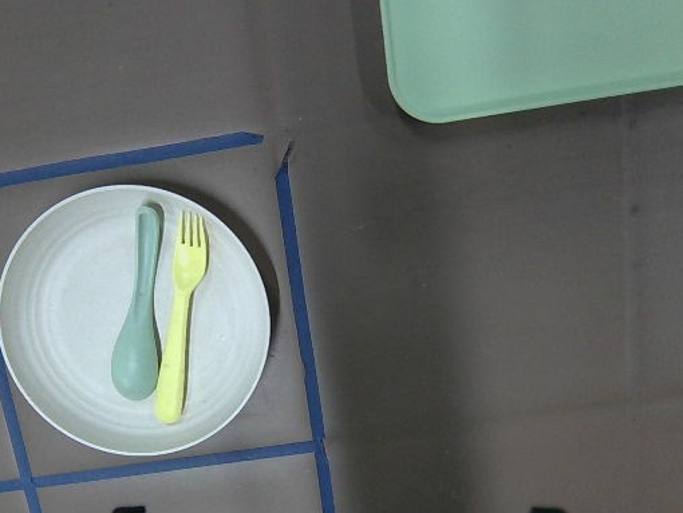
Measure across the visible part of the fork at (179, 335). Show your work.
Real span ≈ 16.2 cm
Edges: (169, 423), (195, 214)
Span in pixels = √((195 − 169)² + (423 − 214)²) = 211 px
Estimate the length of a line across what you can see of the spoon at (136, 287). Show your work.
Real span ≈ 14.7 cm
Edges: (134, 399), (138, 208)
Span in pixels = √((138 − 134)² + (399 − 208)²) = 191 px
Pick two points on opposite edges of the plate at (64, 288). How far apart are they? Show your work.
Real span ≈ 20.7 cm
Edges: (133, 185), (133, 454)
Span in pixels = 454 − 185 = 269 px
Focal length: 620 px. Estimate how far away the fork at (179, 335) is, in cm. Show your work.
Depth = focal length × real span ÷ span in pixels = 620 × 16.2 ÷ 211 = 47.6 cm
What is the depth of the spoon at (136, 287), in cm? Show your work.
Depth = focal length × real span ÷ span in pixels = 620 × 14.7 ÷ 191 = 47.7 cm
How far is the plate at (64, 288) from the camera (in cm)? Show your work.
Depth = focal length × real span ÷ span in pixels = 620 × 20.7 ÷ 269 = 47.7 cm
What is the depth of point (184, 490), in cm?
50.6
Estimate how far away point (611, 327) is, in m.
0.463
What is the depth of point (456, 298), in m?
0.464
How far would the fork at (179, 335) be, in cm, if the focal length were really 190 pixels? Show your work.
Depth = focal length × real span ÷ span in pixels = 190 × 16.2 ÷ 211 = 14.6 cm
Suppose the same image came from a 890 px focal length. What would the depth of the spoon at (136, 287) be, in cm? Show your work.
Depth = focal length × real span ÷ span in pixels = 890 × 14.7 ÷ 191 = 68.5 cm
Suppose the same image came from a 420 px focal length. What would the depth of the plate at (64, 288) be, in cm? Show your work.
Depth = focal length × real span ÷ span in pixels = 420 × 20.7 ÷ 269 = 32.3 cm
